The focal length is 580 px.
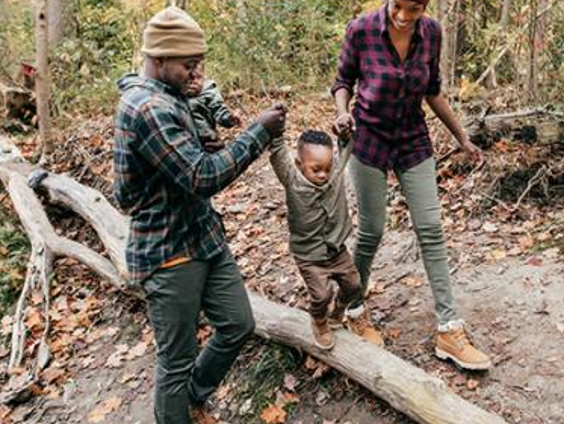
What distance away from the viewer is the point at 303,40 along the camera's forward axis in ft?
32.2

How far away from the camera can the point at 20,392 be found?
4.88m

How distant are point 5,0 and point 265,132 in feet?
38.6

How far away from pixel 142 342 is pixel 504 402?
3.08 m

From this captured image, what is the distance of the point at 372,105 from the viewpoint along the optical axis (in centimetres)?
342

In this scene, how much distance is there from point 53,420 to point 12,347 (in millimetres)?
1188

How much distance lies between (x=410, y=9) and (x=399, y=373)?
2089 mm

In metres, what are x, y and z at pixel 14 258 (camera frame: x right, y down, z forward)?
(-3.15, 0.54, 6.97)

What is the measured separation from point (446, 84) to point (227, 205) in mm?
3385

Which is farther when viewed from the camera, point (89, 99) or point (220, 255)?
point (89, 99)

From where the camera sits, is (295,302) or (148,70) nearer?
(148,70)

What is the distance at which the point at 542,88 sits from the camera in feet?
21.7

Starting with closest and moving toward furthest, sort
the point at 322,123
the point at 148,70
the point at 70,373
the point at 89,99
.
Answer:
the point at 148,70
the point at 70,373
the point at 322,123
the point at 89,99

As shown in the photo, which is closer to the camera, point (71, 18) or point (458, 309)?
point (458, 309)

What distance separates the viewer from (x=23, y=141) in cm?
976

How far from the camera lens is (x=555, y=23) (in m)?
7.24

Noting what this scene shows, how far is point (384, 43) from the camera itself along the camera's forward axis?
10.9 feet

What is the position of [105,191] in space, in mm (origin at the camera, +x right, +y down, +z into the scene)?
(-2308, -267, 7684)

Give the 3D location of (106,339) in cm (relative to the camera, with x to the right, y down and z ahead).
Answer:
(-161, 118, 542)

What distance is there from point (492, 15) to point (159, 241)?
9226mm

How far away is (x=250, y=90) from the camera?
9568 millimetres

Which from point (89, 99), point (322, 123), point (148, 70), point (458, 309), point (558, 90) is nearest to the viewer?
point (148, 70)

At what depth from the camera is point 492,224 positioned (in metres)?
5.33
